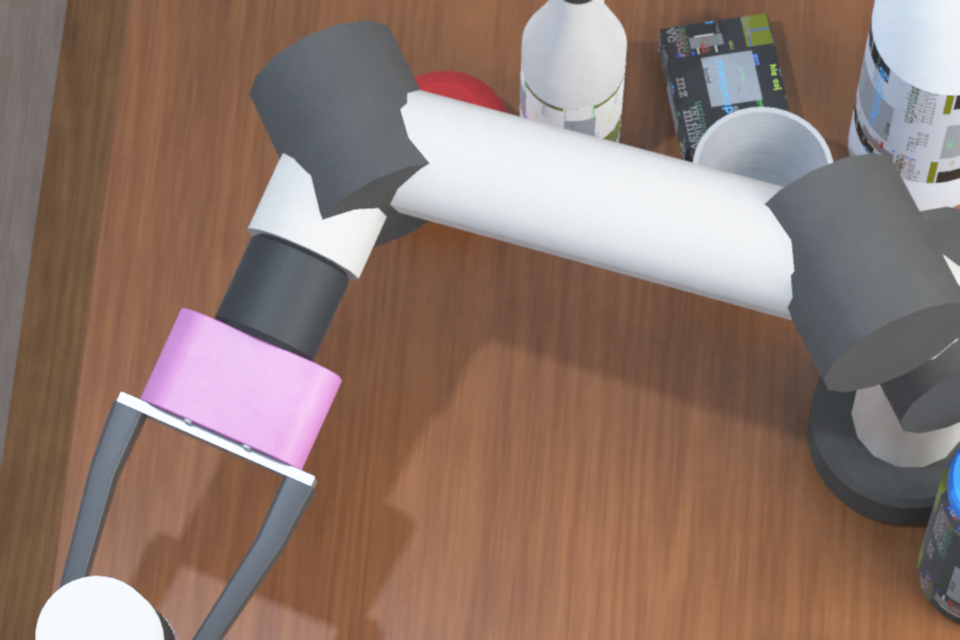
In camera coordinates, point x=35, y=544 has a depth of 3.23m.
In this image, the depth of the box at pixel x=718, y=73 is roughly 2.46m.
From where the picture was taken, point x=817, y=436 is about 2.36m away.
The 3D distance between point x=435, y=469 and the box at pixel x=718, y=73 comes to 0.30m.
